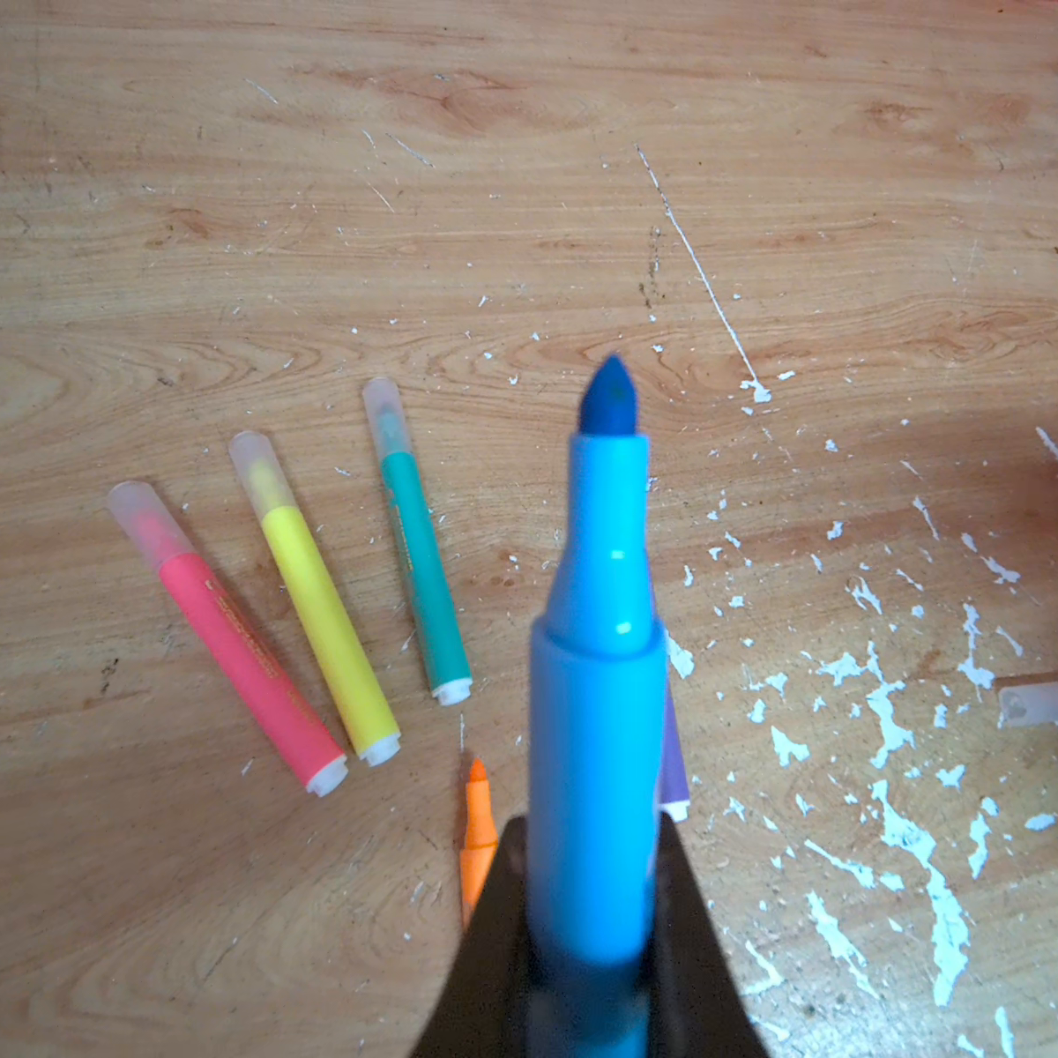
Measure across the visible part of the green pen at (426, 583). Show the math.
Actual size: about 13.6 cm
Edges: (375, 378), (456, 704)
Apparent size = sqrt((456 - 375)^2 + (704 - 378)^2) = 336 px
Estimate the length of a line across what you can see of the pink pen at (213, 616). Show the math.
Actual size: about 13.6 cm
Edges: (118, 485), (335, 785)
Apparent size = sqrt((335 - 118)^2 + (785 - 485)^2) = 370 px
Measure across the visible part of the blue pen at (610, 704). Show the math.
Actual size: about 1.4 cm
Edges: (530, 702), (664, 707)
Apparent size = sqrt((664 - 530)^2 + (707 - 702)^2) = 134 px
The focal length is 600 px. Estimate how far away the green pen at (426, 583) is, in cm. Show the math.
Depth = focal length * actual size / apparent size = 600 * 13.6 / 336 = 24.3 cm
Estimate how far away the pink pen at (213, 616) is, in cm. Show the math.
Depth = focal length * actual size / apparent size = 600 * 13.6 / 370 = 22.1 cm
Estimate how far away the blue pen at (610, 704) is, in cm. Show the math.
Depth = focal length * actual size / apparent size = 600 * 1.4 / 134 = 6.3 cm
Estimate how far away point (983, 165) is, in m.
0.427
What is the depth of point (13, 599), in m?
0.217
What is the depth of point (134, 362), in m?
0.260
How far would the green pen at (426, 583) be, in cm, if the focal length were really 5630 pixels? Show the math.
Depth = focal length * actual size / apparent size = 5630 * 13.6 / 336 = 227.9 cm
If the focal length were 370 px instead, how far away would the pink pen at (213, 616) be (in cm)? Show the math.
Depth = focal length * actual size / apparent size = 370 * 13.6 / 370 = 13.6 cm
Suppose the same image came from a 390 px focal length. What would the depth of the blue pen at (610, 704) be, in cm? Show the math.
Depth = focal length * actual size / apparent size = 390 * 1.4 / 134 = 4.1 cm
